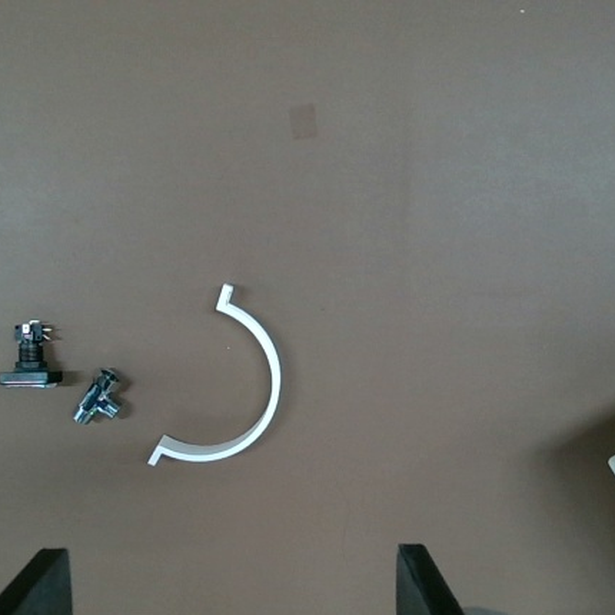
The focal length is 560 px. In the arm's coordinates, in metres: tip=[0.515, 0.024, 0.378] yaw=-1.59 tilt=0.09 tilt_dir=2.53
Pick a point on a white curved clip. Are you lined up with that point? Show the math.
White curved clip: at (170, 446)
Spot straight below the gripper: (281, 348)
Gap right in the image ≈ -0.112 m
Gap up in the image ≈ -0.098 m
Image right, in the arm's axes = (cos(yaw), sin(yaw)) = (cos(-1.59), sin(-1.59)) = (-0.019, -1.000)
Image up, in the arm's axes = (-sin(yaw), cos(yaw)) = (1.000, -0.019)
Move = gap right * image right + gap up * image up = -0.112 * (-0.019, -1.000) + (-0.098) * (1.000, -0.019) = (-0.096, 0.114) m
Target = tip + move = (0.515, 0.024) + (-0.096, 0.114) = (0.419, 0.138) m
Length of the move = sqrt((-0.096)^2 + 0.114^2) = 0.149 m
Lined up (within 0.02 m)? 0.149 >= 0.02, so no
